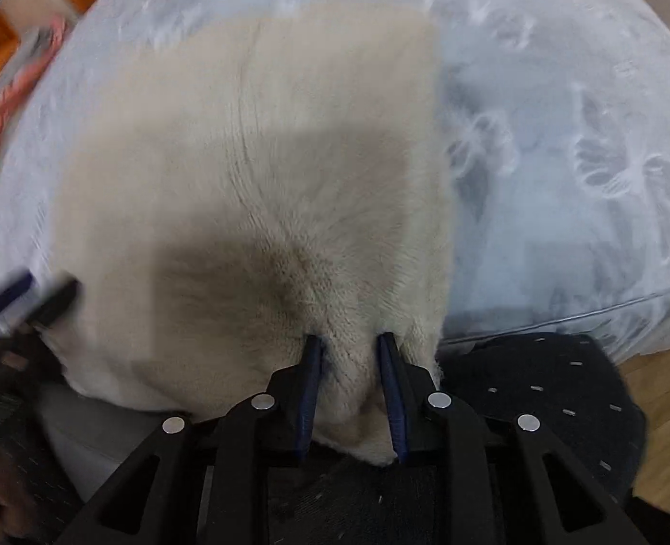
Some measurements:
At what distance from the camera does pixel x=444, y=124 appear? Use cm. about 16.4 cm
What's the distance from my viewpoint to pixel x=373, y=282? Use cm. about 11.3 cm
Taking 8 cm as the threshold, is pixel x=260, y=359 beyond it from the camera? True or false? true
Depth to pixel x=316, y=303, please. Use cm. about 11.2 cm
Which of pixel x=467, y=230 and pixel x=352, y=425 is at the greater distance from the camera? pixel x=467, y=230
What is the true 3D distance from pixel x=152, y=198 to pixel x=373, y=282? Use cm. about 11.3 cm
